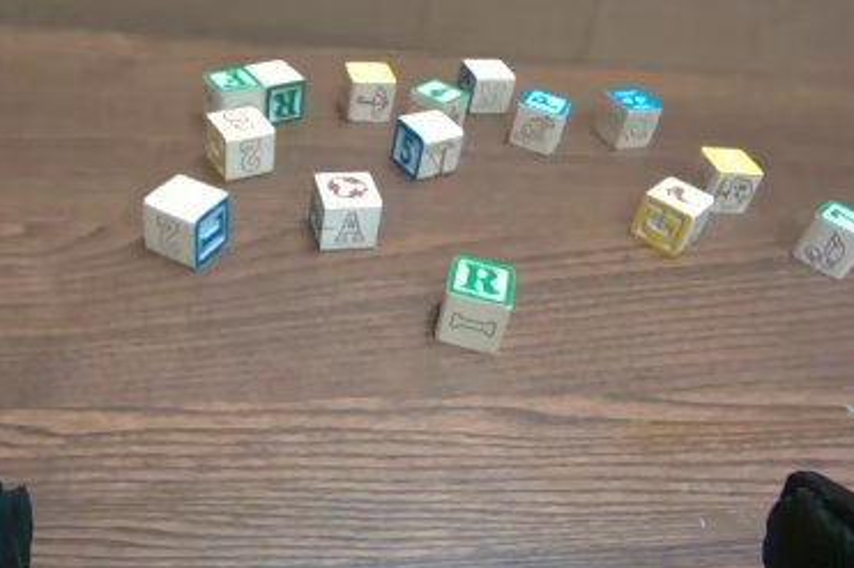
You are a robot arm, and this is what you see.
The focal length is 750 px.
Q: How wide is the pale football-picture cube located at (187, 205), so I know how far to open the claw?
A: ~4.4cm.
